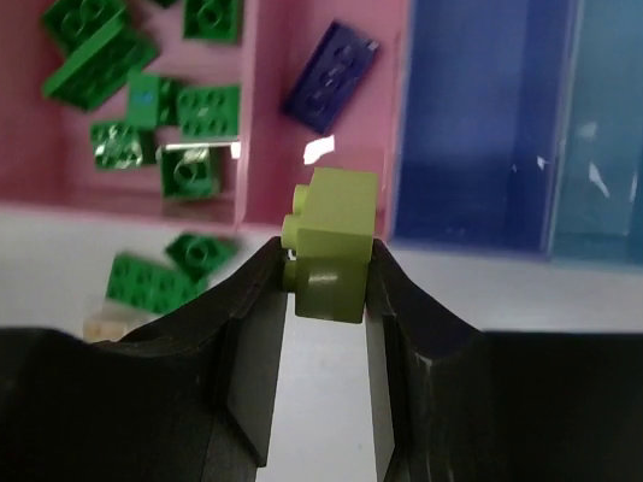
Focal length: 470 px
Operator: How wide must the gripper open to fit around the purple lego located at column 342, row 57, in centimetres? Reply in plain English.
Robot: That'd be about 3.2 cm.
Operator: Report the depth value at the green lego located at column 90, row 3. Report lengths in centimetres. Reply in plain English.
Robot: I'd say 27.8 cm.
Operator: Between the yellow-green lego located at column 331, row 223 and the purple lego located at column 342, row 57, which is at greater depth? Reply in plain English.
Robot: The purple lego, it's more distant.
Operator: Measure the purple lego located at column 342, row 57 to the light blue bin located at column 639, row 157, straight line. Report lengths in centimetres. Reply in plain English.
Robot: approx 18.6 cm
